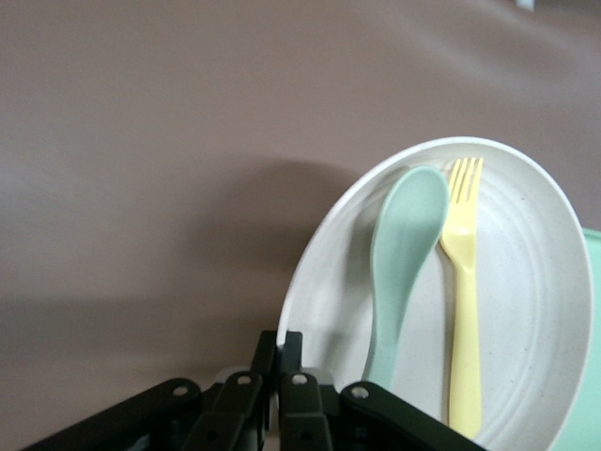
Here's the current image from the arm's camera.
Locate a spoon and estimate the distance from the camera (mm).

(401, 253), 159 mm

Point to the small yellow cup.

I can't see the small yellow cup here.

